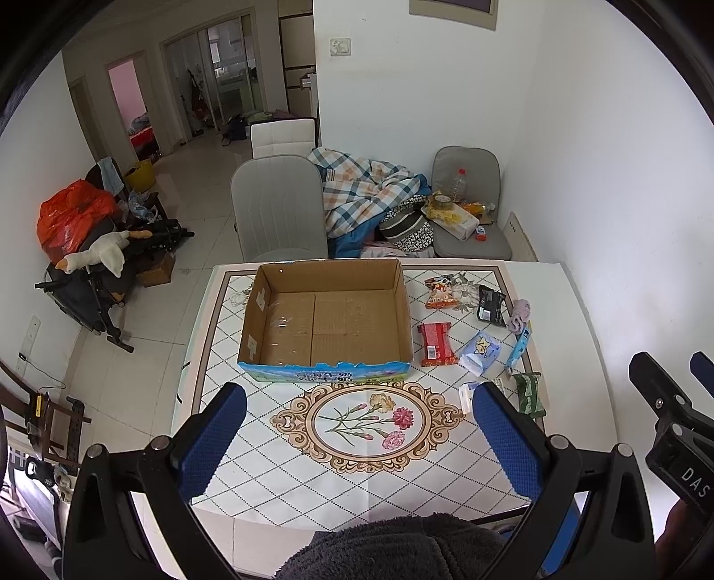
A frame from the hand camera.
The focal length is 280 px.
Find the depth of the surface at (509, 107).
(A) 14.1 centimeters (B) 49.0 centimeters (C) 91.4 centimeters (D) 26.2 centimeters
C
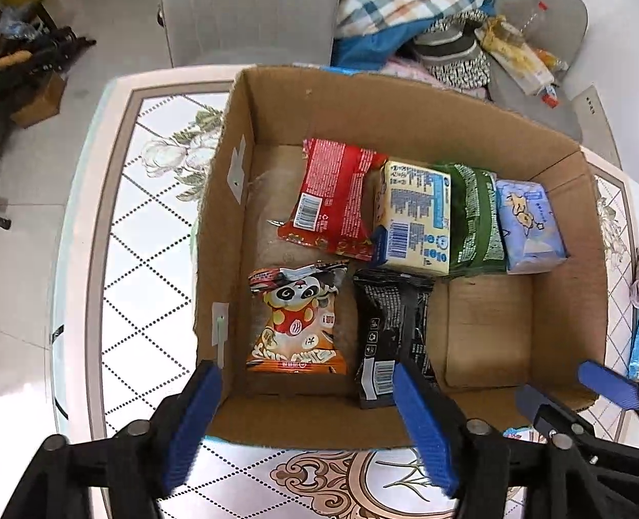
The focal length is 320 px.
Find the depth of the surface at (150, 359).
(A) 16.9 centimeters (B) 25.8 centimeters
B
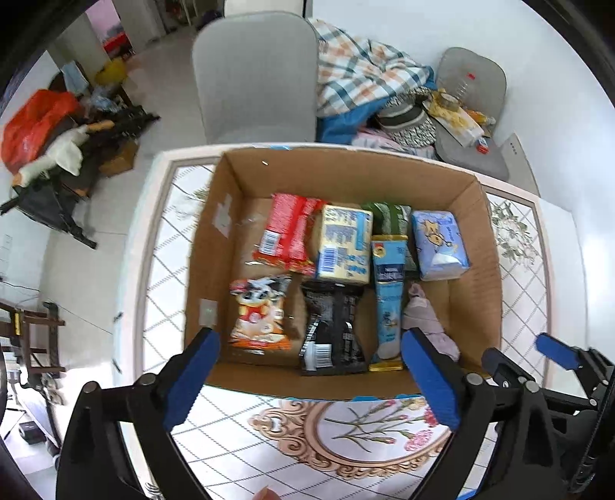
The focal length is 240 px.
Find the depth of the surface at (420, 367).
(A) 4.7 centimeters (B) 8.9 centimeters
B
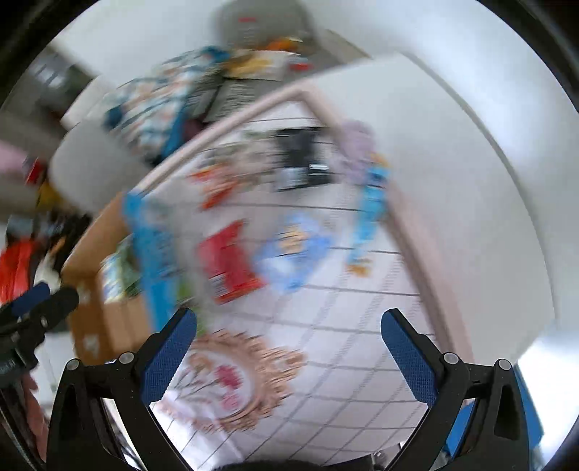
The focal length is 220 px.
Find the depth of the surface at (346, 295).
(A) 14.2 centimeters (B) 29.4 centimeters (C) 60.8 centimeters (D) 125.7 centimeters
B
